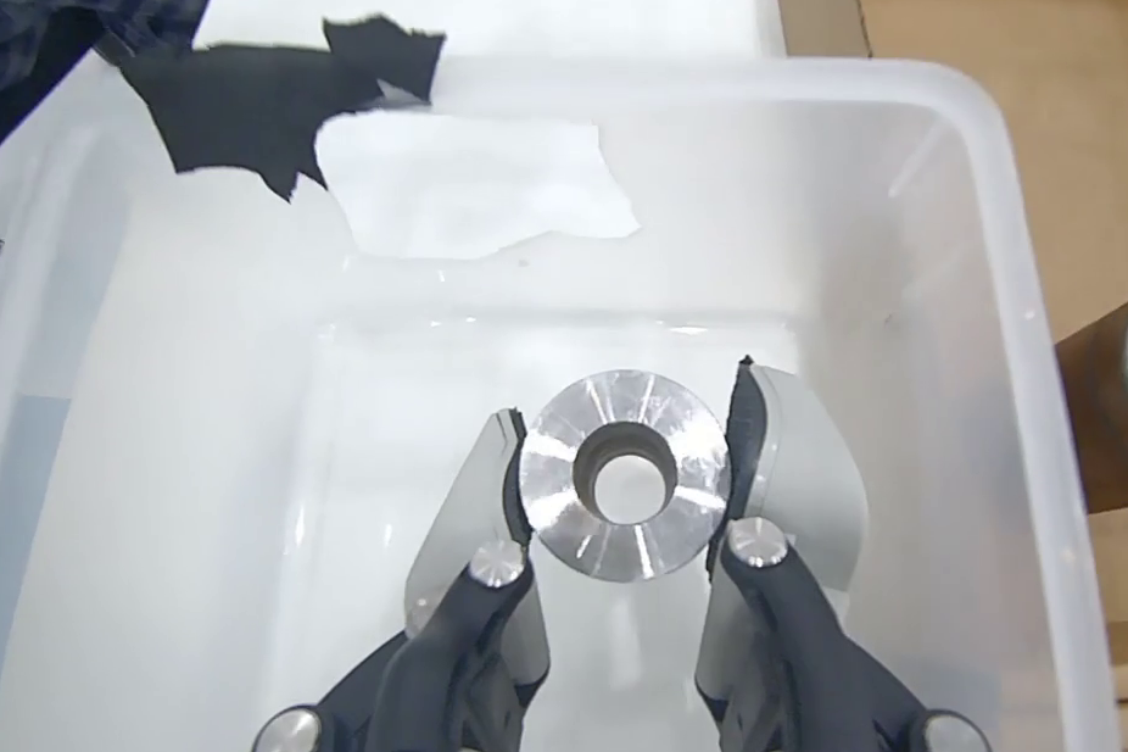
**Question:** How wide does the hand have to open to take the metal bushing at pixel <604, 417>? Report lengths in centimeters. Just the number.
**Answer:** 3.9

